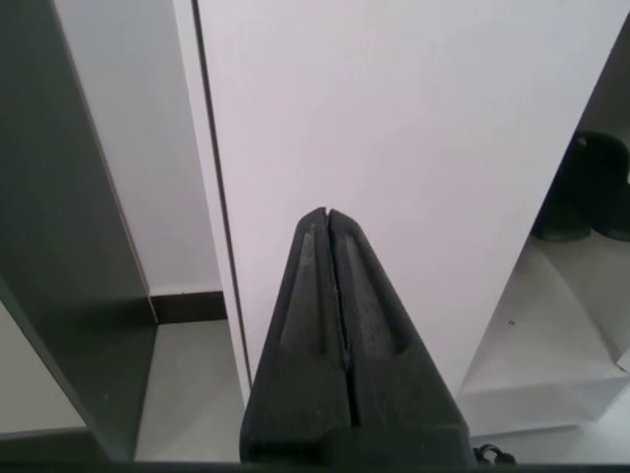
[INFO] pixel (8, 103) depth value: 37.4 centimetres
[INFO] estimated depth of pixel (337, 121): 29.0 centimetres
[INFO] depth reading for pixel (26, 45): 40.9 centimetres
[INFO] closest between pixel (243, 293) and pixel (568, 124): pixel (568, 124)
